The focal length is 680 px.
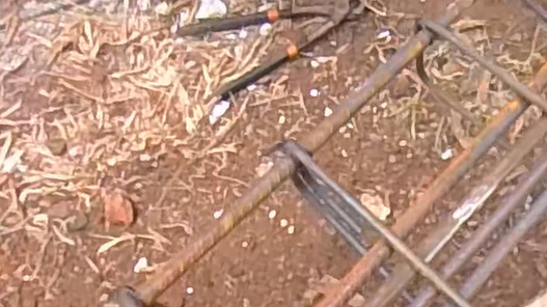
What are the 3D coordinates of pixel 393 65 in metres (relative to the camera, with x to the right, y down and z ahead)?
(0.092, -0.067, 0.509)

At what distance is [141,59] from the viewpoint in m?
0.80

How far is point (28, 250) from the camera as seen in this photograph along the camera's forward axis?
684 mm

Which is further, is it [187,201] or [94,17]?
[94,17]

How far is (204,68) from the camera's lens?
773 millimetres

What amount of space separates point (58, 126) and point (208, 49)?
0.613 feet

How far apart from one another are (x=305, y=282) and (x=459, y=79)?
28.2cm

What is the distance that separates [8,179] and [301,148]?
38.3cm

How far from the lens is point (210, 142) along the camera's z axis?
72.7cm

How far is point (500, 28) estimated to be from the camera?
0.76 metres

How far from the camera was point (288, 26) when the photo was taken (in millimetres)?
793

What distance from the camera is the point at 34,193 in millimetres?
710

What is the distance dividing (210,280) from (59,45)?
350mm

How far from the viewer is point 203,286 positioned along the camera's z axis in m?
0.64

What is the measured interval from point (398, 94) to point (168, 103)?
0.25 metres

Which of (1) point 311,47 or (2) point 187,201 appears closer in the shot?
(2) point 187,201

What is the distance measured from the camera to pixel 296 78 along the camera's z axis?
2.514 ft

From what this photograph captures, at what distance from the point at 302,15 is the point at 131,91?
22.0cm

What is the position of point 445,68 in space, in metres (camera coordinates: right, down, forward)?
(0.190, -0.093, 0.735)

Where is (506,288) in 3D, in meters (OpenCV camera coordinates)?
(0.208, 0.120, 0.609)
